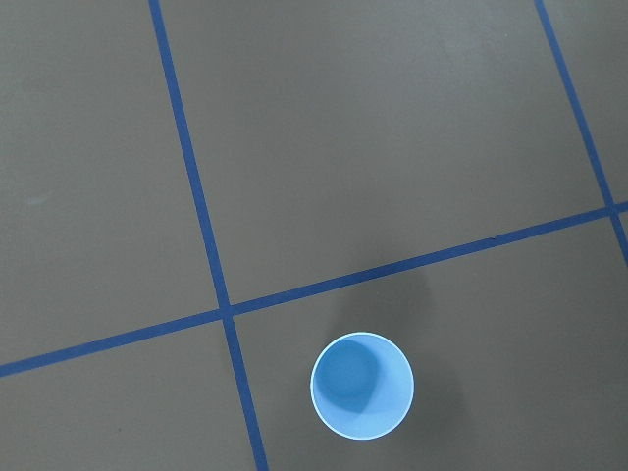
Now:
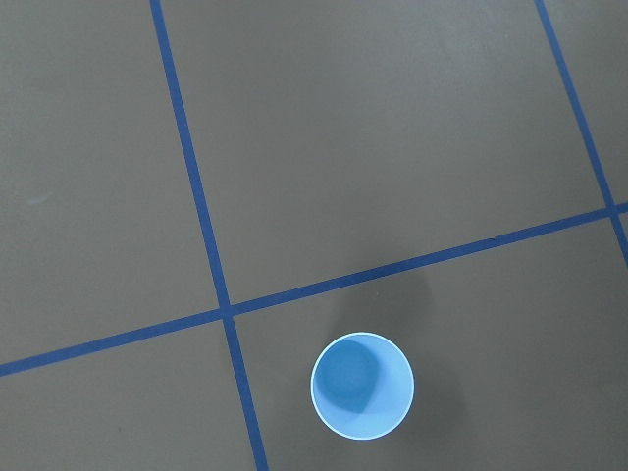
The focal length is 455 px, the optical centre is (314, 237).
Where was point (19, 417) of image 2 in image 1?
[12, 411]
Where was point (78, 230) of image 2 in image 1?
[68, 230]
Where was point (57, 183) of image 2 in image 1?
[47, 186]
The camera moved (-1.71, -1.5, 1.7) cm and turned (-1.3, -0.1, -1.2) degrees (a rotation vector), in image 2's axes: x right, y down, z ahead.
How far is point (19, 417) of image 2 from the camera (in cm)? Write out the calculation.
In image 1: (12, 411)
Lens distortion: small
Corrected for the turn = (12, 411) rotated by (1.3, 0.1, 1.2) degrees = (12, 393)
Parallax in y = 393 - 417 = -24 px
Pixels from centre = 393 - 237 = 156 px
Depth = (focal length * move down - pixels from centre * move ahead) / parallax = (455 * (-1.5) - 156 * 1.7) / (-24) = (-682.5 - 265.2) / (-24) = -947.7 / (-24) = 39.5 cm
